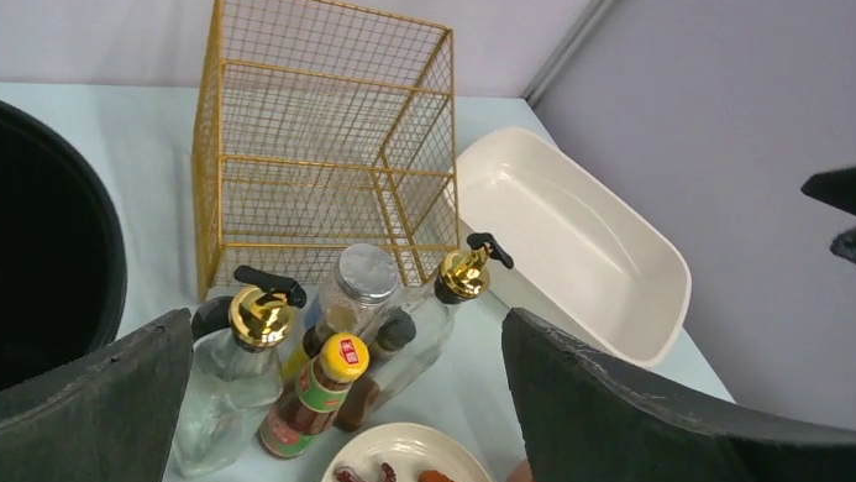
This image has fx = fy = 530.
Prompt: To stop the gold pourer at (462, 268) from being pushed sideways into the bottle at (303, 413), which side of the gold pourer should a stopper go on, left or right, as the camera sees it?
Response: Left

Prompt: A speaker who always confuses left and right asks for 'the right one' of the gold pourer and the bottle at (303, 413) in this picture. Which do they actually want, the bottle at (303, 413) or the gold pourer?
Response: The bottle

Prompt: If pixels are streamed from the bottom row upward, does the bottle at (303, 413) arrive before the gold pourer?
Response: Yes

